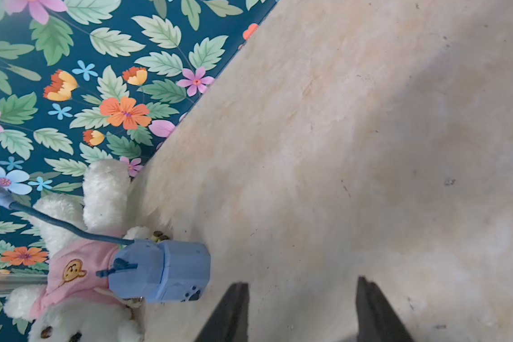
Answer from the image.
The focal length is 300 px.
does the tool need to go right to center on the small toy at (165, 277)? no
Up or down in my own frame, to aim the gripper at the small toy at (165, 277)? down
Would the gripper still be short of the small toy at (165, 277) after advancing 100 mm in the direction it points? yes
